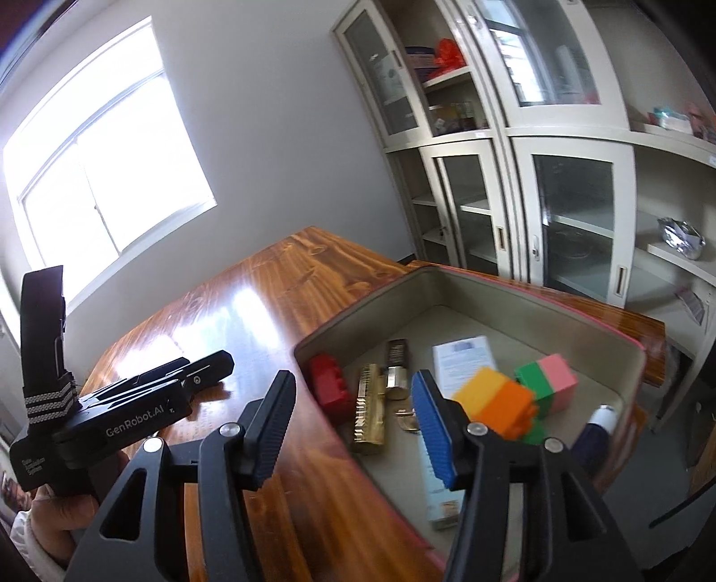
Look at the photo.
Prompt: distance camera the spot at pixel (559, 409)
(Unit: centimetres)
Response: Maybe 15.1 centimetres.

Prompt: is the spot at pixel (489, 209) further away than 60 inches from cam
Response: no

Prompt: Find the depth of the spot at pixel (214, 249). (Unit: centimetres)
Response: Roughly 130.9 centimetres.

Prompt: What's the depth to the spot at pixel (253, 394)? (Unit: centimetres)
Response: Looks like 30.0 centimetres.

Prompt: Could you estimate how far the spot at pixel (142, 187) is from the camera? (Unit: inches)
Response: Its depth is about 42.9 inches.

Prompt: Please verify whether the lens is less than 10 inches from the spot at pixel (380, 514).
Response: yes

